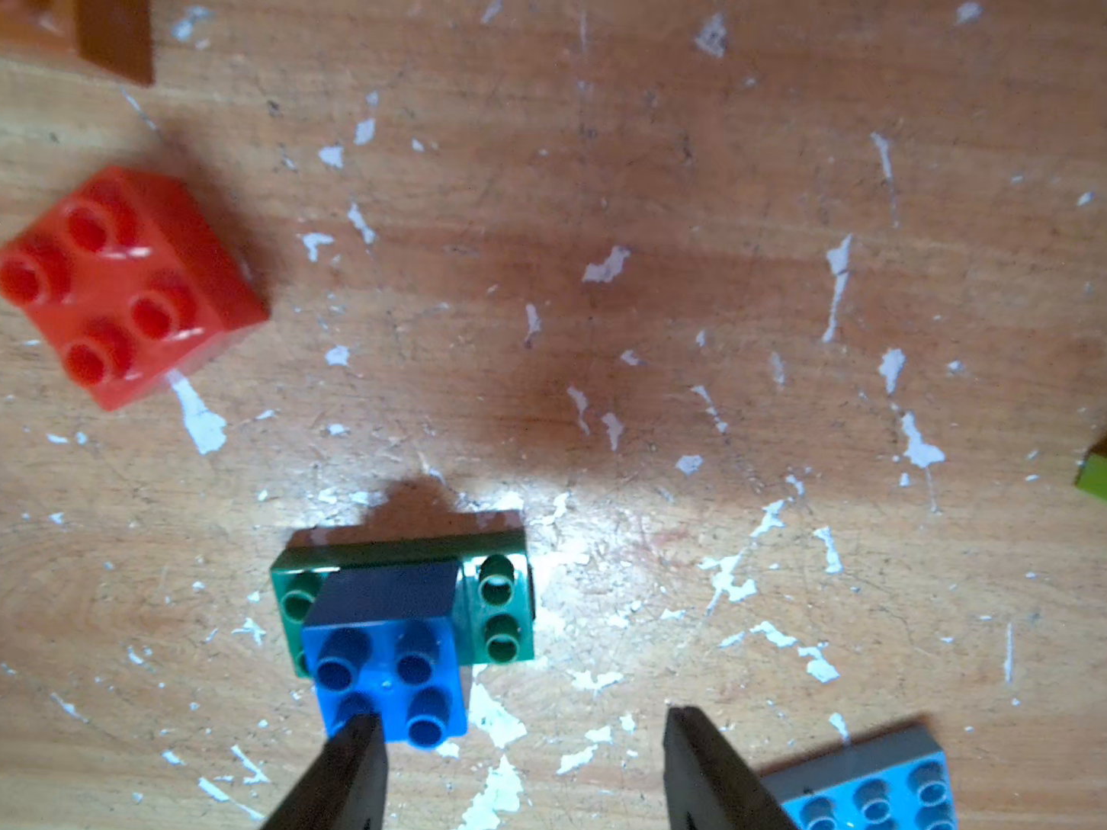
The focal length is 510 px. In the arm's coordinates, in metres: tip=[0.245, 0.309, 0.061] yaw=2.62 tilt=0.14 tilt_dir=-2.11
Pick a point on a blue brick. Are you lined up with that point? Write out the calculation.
Blue brick: pixel (868, 798)
Going straight down, the gripper lands at: (527, 608)
Error right in the picture ≈ 0.100 m
Error up in the picture ≈ -0.059 m
Picture right, in the arm's axes = (cos(yaw), sin(yaw)) = (cos(2.62), sin(2.62)) = (-0.867, 0.498)
Picture up, in the arm's axes = (-sin(yaw), cos(yaw)) = (-0.498, -0.867)
Move = error right × picture right + error up × picture up = 0.100 × (-0.867, 0.498) + (-0.059) × (-0.498, -0.867) = (-0.057, 0.101) m
Target = tip + move = (0.245, 0.309) + (-0.057, 0.101) = (0.188, 0.410) m
Length of the move = √((-0.057)² + 0.101²) = 0.116 m
Lined up (within 0.02 m)? 0.116 ≥ 0.02, so no
